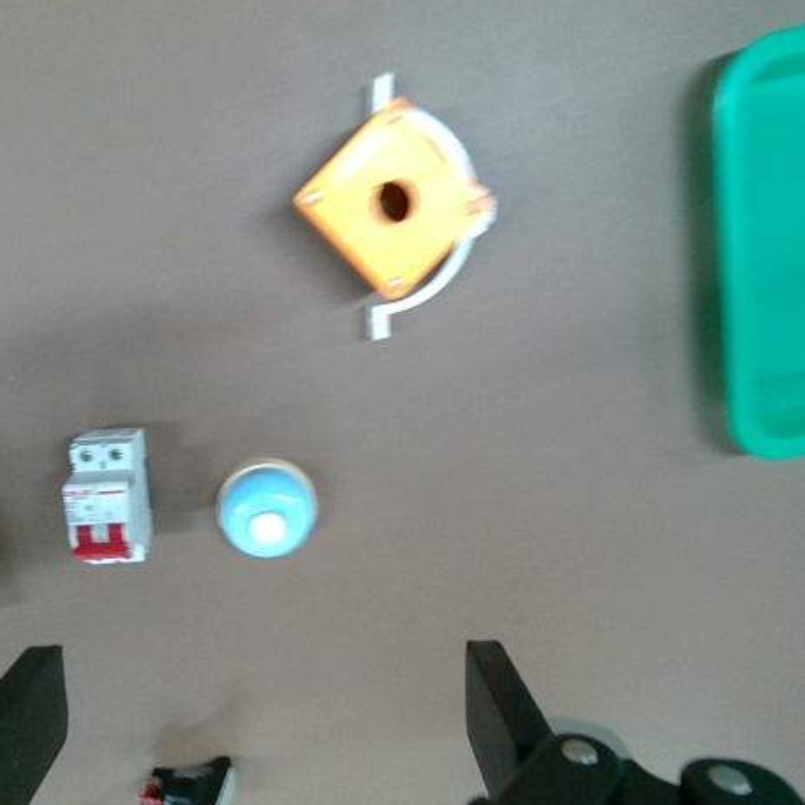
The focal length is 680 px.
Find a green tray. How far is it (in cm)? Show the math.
Location: (793, 92)
Opposite edges: (791, 29), (791, 455)
Size in the image = 455 - 29 = 426 px
True size ≈ 25.9 cm
Depth = focal length * true size / size in the image = 680 * 25.9 / 426 = 41.3 cm
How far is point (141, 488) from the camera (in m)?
0.428
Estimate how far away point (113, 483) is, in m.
0.386
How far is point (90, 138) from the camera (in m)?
0.398
